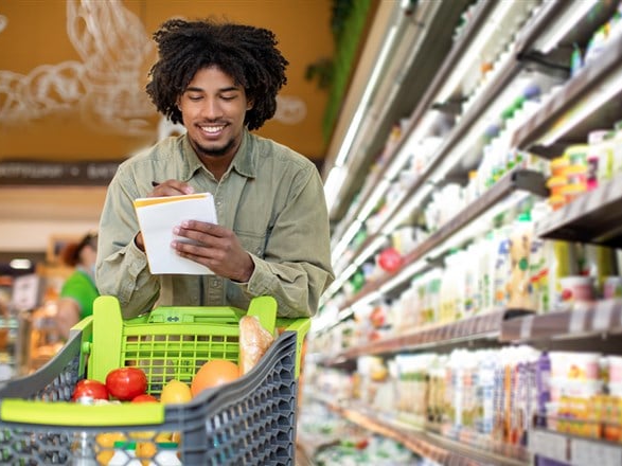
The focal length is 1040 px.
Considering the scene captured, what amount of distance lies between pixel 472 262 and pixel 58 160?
6.58 metres

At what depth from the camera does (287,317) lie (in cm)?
213

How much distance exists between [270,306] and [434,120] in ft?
9.63

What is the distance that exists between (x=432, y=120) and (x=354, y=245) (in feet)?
11.3

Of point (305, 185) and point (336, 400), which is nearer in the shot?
point (305, 185)

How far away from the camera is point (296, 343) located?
1910 millimetres

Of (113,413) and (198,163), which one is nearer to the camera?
(113,413)

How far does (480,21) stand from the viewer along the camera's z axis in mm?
3522

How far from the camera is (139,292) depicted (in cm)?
207

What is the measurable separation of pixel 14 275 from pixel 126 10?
9396 millimetres

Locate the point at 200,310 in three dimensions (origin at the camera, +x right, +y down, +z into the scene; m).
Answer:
(-0.22, 0.15, 2.06)

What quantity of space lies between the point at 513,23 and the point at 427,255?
1303mm

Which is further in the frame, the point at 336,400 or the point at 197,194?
the point at 336,400

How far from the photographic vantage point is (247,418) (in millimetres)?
1659

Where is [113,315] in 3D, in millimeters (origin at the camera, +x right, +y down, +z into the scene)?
(-385, 160, 2025)

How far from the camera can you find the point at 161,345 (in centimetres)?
203

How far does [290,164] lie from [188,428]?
925 mm

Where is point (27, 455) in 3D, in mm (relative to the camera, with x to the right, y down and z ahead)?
(-408, 320, 1488)

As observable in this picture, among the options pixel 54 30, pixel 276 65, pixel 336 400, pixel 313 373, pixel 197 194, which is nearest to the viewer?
pixel 197 194

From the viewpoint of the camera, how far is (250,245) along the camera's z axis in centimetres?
220

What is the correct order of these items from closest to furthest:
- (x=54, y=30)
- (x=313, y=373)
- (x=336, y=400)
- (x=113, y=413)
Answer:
1. (x=113, y=413)
2. (x=54, y=30)
3. (x=336, y=400)
4. (x=313, y=373)

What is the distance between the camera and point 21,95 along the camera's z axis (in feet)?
17.2

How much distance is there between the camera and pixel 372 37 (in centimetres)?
562
